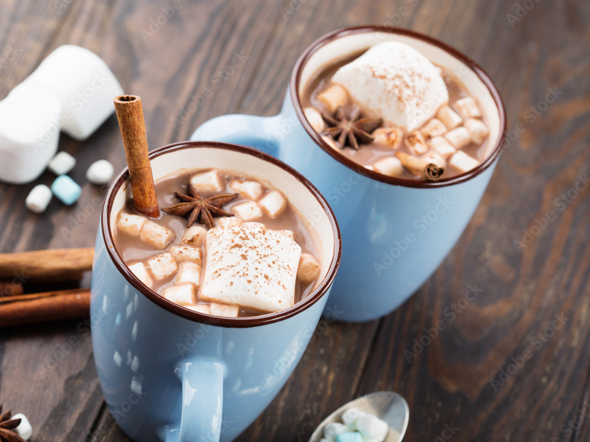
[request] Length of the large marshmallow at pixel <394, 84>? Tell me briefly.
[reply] Tip to tip, the large marshmallow at pixel <394, 84> measures about 0.045 m.
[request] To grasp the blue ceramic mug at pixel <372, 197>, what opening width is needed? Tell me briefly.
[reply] The true width of the blue ceramic mug at pixel <372, 197> is 0.075 m.
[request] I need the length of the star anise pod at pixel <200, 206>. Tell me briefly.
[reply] Tip to tip, the star anise pod at pixel <200, 206> measures about 0.028 m.
